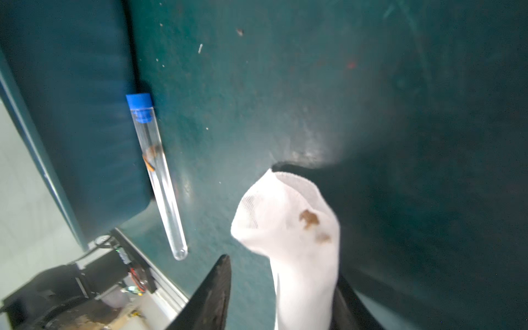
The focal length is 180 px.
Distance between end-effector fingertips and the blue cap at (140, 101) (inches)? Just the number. 5.8
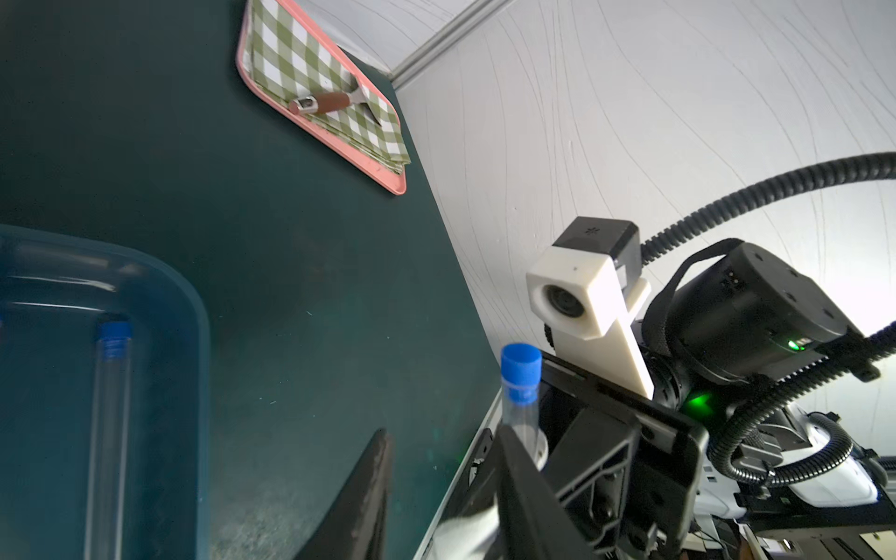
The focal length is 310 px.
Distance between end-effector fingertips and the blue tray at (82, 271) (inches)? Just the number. 9.1
